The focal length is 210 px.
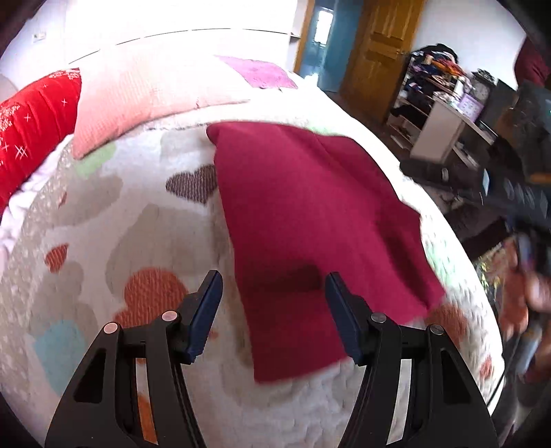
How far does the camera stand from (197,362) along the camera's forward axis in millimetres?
115

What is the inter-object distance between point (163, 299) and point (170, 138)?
0.834 feet

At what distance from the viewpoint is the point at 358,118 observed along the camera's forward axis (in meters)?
2.07

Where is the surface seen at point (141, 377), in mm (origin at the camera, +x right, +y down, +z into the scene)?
(-93, 107, 99)

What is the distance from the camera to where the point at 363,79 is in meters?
2.09

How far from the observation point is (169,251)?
0.562 feet

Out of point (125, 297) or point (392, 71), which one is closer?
point (125, 297)

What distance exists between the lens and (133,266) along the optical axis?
15.7cm

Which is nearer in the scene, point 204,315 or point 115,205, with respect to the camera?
point 204,315

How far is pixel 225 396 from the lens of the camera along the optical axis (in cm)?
10.2

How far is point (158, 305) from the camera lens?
139mm

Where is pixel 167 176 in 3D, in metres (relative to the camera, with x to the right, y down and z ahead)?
(-0.131, -0.062, 0.234)

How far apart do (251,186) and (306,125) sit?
27.3 centimetres

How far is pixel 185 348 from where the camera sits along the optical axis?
2.39 inches

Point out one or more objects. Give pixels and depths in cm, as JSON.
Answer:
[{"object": "folded cloth", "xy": [310, 220], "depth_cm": 14.3}]

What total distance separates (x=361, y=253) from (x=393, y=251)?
36mm

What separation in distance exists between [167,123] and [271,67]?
1.699 feet
